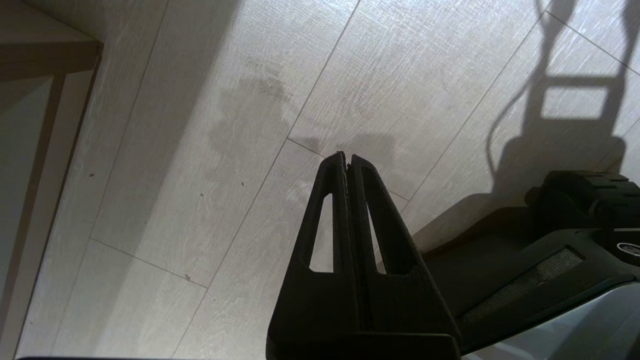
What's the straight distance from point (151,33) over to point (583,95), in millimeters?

It comes to 547 mm.

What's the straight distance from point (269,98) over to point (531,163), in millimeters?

It comes to 369 mm.

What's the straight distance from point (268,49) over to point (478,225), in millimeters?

It comes to 386 mm.

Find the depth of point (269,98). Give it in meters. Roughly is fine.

0.45 m.

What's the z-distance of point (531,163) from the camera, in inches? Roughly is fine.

The depth is 19 in.

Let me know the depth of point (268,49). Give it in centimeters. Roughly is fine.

It's roughly 43 cm from the lens.

